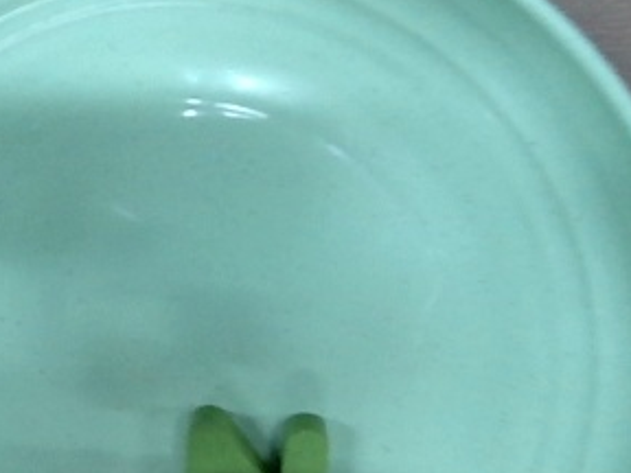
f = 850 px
Depth of the surface at (347, 226) from the viewer in millimeters? Use a full sentence.
=> The depth at the surface at (347, 226) is 173 mm.
So which is further, the surface at (581, 88) or the surface at (329, 441)? Use a full sentence.
=> Of the surface at (581, 88) and the surface at (329, 441), the one farther from the camera is the surface at (329, 441).
Please verify whether the lens is less than 290 mm from the pale green plate at (152, 117). Write 1 for yes and 0 for no.
=> 1
Not the pixel distance, the real one: how far is the surface at (496, 252) from the surface at (476, 235) in millimeters? Use a full sentence.
=> From the surface at (496, 252) to the surface at (476, 235) it is 5 mm.
depth from camera for the surface at (152, 298)
Report lengths in millimeters. Use a full sentence.
=> The surface at (152, 298) is at a depth of 173 mm.
What's the range from the camera to the surface at (428, 79) in millimeters? Use a full sentence.
=> The surface at (428, 79) appears at a camera distance of 166 mm.
I want to know how far the surface at (476, 235) is from the camera. Report lengths in millimeters. Use a full sentence.
=> The surface at (476, 235) lies at roughly 175 mm from the camera.
Please compute the straight-line distance between the surface at (329, 441) and the pale green plate at (152, 117). Report lengths in millimeters. Use a full sentence.
=> distance from the surface at (329, 441) to the pale green plate at (152, 117) is roughly 77 mm
